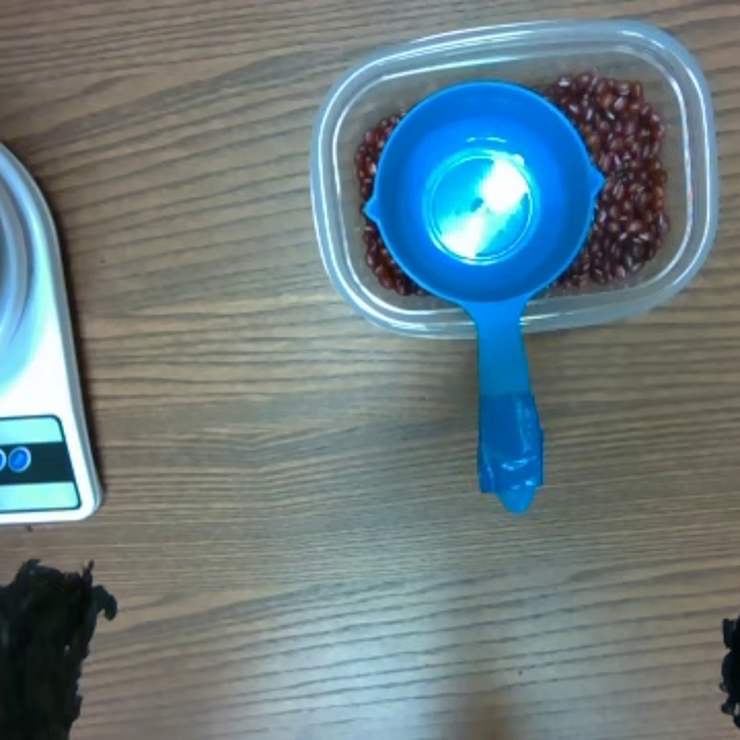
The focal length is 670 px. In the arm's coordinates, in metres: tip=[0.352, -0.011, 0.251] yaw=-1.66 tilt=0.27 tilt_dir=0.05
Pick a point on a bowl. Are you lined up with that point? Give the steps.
Bowl: at (523, 52)
Going straight down, the gripper lands at: (441, 355)
Offset right in the image ≈ 0.032 m
Offset up in the image ≈ 0.130 m
Image right, in the arm's axes = (cos(yaw), sin(yaw)) = (cos(-1.66), sin(-1.66)) = (-0.089, -0.996)
Image up, in the arm's axes = (-sin(yaw), cos(yaw)) = (0.996, -0.089)
Move = offset right · image right + offset up · image up = 0.032 · (-0.089, -0.996) + 0.130 · (0.996, -0.089) = (0.127, -0.043) m
Target = tip + move = (0.352, -0.011) + (0.127, -0.043) = (0.479, -0.054) m
Length of the move = √(0.127² + (-0.043)²) = 0.134 m
Lined up (within 0.02 m)? 0.134 ≥ 0.02, so no
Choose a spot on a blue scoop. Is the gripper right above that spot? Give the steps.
Blue scoop: at (488, 175)
Going straight down, the gripper lands at: (441, 355)
Offset right in the image ≈ 0.020 m
Offset up in the image ≈ 0.086 m
Image right, in the arm's axes = (cos(yaw), sin(yaw)) = (cos(-1.66), sin(-1.66)) = (-0.089, -0.996)
Image up, in the arm's axes = (-sin(yaw), cos(yaw)) = (0.996, -0.089)
Move = offset right · image right + offset up · image up = 0.020 · (-0.089, -0.996) + 0.086 · (0.996, -0.089) = (0.084, -0.028) m
Target = tip + move = (0.352, -0.011) + (0.084, -0.028) = (0.436, -0.039) m
Length of the move = √(0.084² + (-0.028)²) = 0.089 m
Lined up (within 0.02 m)? 0.089 ≥ 0.02, so no
